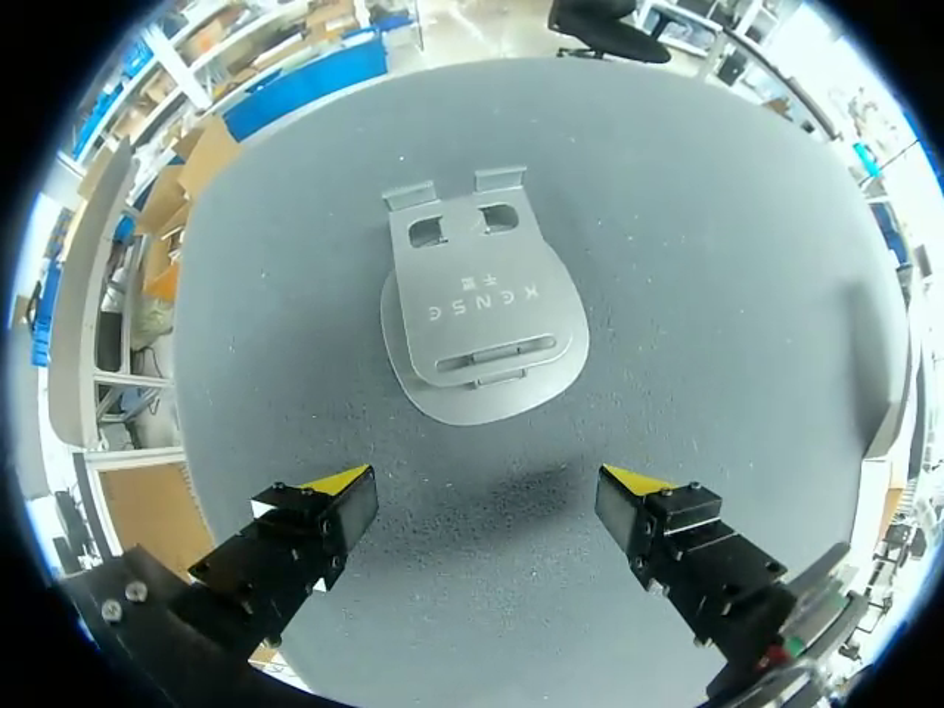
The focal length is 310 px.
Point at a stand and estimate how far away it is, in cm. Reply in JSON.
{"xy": [480, 316], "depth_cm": 11.0}
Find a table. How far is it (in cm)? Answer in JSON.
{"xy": [708, 266], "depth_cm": 13.8}
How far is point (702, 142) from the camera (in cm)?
15.3
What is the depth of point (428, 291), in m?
0.11
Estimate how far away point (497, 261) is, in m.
0.11
